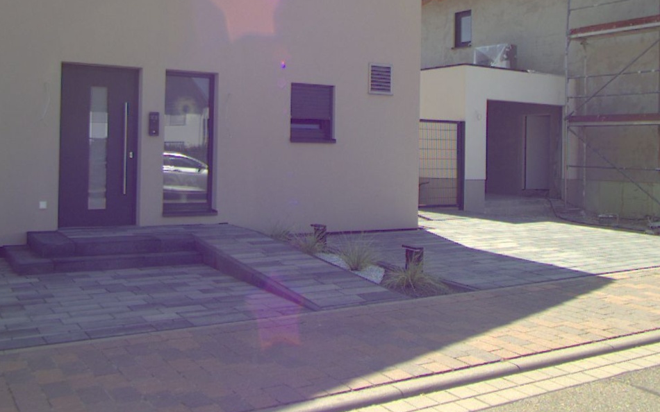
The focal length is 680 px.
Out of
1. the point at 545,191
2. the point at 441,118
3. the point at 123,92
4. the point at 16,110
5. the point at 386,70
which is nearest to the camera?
the point at 16,110

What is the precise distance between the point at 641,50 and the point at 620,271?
9.74 m

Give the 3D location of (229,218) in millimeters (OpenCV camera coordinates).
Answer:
(-1470, 163, 9974)

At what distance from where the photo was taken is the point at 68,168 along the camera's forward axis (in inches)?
348

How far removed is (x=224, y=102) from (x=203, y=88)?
0.38m

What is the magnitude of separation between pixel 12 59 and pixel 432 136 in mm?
9820

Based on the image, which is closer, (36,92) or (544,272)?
(544,272)

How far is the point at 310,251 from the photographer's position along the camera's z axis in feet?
29.0

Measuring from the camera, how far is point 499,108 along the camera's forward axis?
19238 millimetres

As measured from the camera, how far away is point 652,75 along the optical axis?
620 inches

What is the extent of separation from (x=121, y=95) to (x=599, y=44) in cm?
1229

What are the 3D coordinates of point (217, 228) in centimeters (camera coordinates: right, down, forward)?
(-145, 28, 873)

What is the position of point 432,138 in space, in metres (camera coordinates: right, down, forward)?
(2.32, -1.50, 15.74)

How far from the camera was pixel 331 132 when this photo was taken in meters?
10.8

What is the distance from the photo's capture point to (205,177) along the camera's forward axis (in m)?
9.87

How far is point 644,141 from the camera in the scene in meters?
16.0

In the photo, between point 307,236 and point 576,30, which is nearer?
point 307,236

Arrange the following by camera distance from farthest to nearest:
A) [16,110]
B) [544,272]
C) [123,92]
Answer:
[123,92]
[16,110]
[544,272]

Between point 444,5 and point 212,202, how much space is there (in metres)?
13.5

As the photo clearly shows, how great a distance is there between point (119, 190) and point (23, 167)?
1306mm

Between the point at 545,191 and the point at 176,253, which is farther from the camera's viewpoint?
the point at 545,191

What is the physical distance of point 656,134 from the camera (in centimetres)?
1592

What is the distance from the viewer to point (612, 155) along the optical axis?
1663 cm
